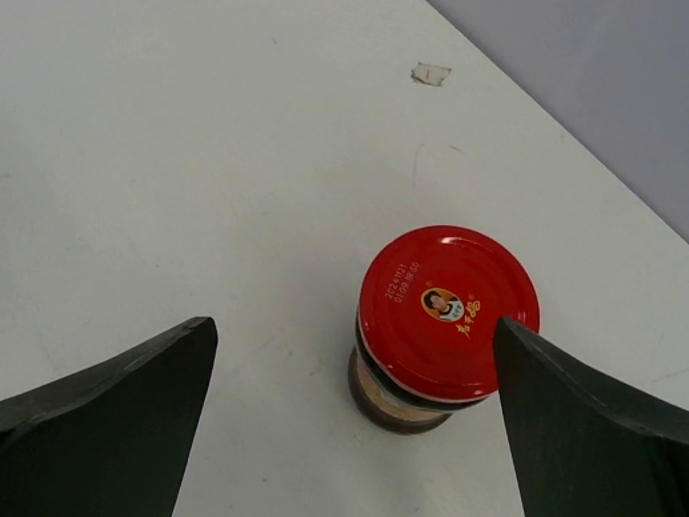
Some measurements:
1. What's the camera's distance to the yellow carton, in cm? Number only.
Not visible.
2. Where in the image can you see a red lid?
(448, 308)
